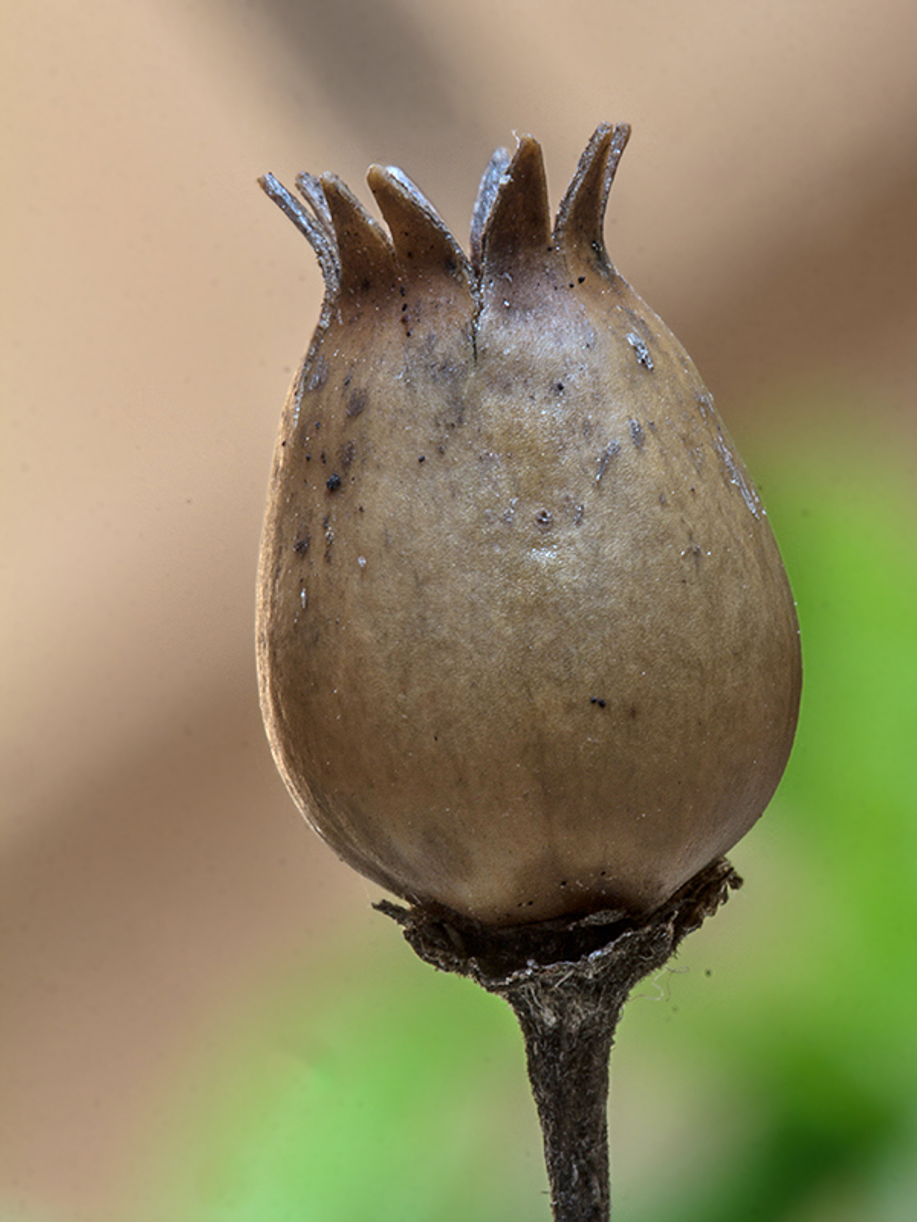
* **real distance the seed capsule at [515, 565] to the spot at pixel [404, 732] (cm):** 0.4
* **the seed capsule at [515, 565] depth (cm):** 3.8
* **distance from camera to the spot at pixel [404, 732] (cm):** 3.8
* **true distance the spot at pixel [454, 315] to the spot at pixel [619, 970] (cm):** 1.4
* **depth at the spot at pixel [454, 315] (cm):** 3.9
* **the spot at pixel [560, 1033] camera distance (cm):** 4.3
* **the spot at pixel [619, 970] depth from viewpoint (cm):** 4.2
